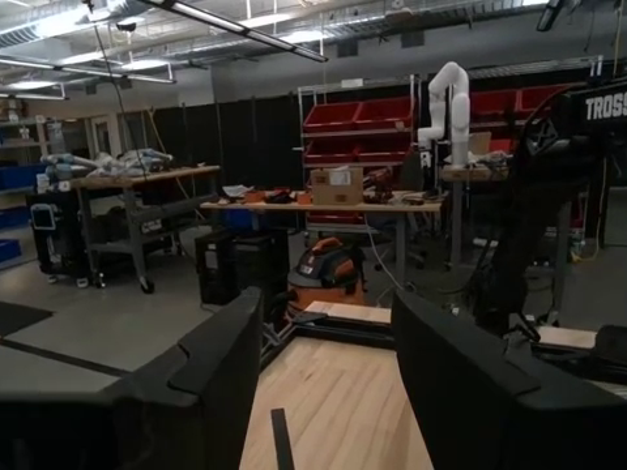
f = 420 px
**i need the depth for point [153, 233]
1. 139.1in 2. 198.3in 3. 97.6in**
1

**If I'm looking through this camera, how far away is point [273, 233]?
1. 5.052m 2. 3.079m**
2

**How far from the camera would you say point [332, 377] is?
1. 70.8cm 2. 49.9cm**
1

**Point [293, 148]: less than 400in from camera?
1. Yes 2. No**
1

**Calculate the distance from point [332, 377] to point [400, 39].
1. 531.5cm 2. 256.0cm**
1

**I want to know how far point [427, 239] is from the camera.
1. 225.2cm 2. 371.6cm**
2

